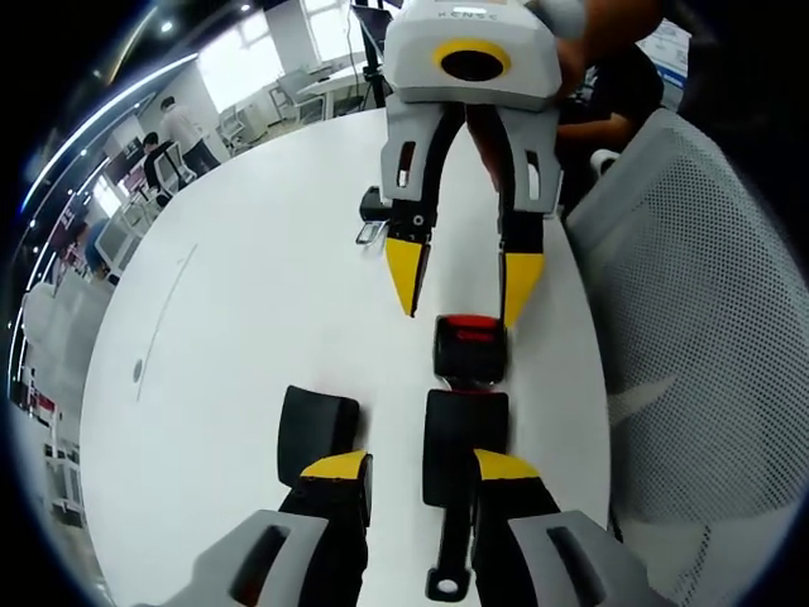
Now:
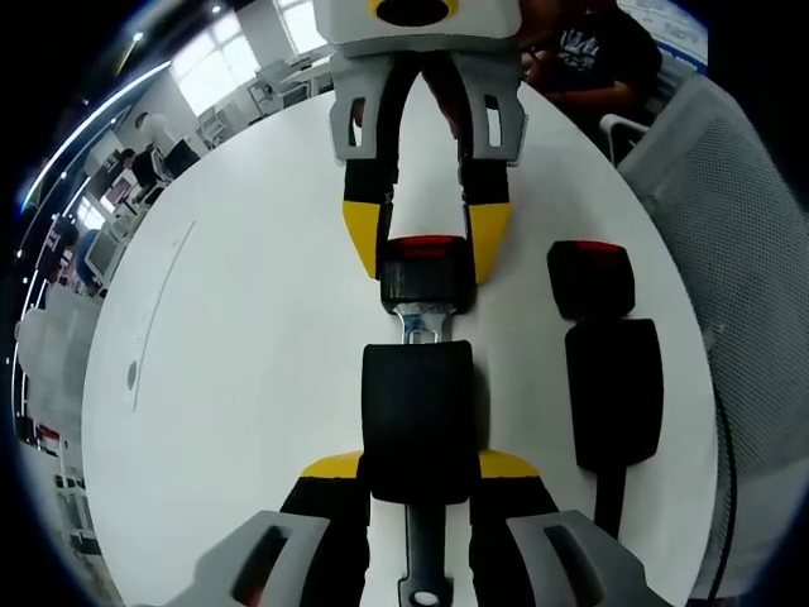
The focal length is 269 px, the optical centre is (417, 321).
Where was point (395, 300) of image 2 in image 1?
moved
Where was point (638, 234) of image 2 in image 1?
[560, 292]
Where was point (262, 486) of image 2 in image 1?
[220, 462]
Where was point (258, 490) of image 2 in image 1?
[217, 464]
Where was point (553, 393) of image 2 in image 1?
[419, 432]
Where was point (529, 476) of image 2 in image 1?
on the gripper
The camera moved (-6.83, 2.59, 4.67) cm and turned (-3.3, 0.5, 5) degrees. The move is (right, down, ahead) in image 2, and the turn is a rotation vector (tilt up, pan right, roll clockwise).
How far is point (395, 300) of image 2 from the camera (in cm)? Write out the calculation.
In image 1: it moved, so can't triangulate
Depth by eye ≈ 14.2 cm
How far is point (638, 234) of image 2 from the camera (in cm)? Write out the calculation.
In image 1: (560, 292)
Lens distortion: too large to triangulate
Depth by eye ≈ 16.0 cm
